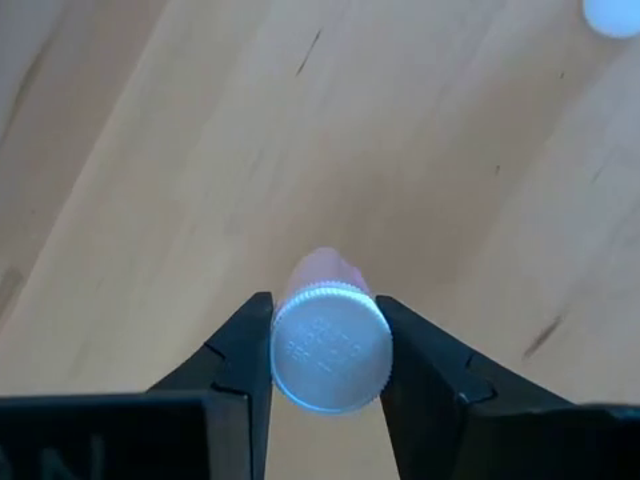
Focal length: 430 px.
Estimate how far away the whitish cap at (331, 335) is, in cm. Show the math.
Actual span ~ 2.7 cm
Endpoints: (331, 282), (331, 414)
Apparent span = 414 - 282 = 132 px
Distance = focal length * actual span / apparent span = 430 * 2.7 / 132 = 8.8 cm
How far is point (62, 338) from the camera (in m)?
0.238
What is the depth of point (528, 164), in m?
0.195
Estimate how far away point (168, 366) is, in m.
0.230
